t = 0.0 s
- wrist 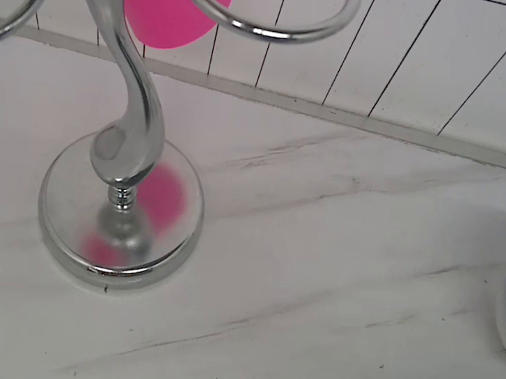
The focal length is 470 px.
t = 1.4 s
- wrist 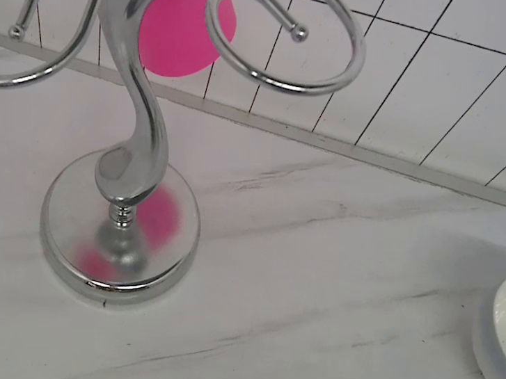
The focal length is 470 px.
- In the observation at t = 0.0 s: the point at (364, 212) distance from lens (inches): 18.8
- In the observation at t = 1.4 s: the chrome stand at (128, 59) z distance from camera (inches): 10.6
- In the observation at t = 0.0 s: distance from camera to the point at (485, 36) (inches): 19.2
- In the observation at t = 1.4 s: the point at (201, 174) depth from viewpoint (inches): 19.0
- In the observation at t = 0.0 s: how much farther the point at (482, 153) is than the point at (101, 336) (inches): 9.0
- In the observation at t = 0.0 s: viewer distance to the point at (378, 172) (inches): 20.0
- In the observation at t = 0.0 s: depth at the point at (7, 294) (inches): 13.4
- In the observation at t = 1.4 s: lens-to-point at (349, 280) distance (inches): 18.6
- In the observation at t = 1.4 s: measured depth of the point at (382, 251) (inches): 19.8
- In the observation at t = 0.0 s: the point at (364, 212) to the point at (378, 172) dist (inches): 2.0
